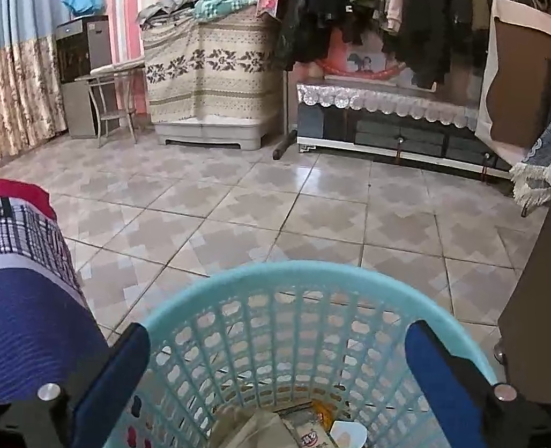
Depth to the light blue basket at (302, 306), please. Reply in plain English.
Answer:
The light blue basket at (302, 306) sits 27.4cm from the camera.
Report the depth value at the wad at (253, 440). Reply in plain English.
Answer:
In this image, the depth of the wad at (253, 440) is roughly 25.6cm.
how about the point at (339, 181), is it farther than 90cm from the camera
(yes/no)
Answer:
Yes
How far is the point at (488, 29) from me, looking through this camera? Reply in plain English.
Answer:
The distance between the lens and the point at (488, 29) is 110.1cm.
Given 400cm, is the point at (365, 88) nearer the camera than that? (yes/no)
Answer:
Yes
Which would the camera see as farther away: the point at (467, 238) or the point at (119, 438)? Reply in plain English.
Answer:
Checking the point at (467, 238) against the point at (119, 438), the farther from the camera turns out to be the point at (467, 238).
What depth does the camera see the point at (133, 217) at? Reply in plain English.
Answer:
The estimated depth of the point at (133, 217) from the camera is 128.1cm.
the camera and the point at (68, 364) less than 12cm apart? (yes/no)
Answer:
No
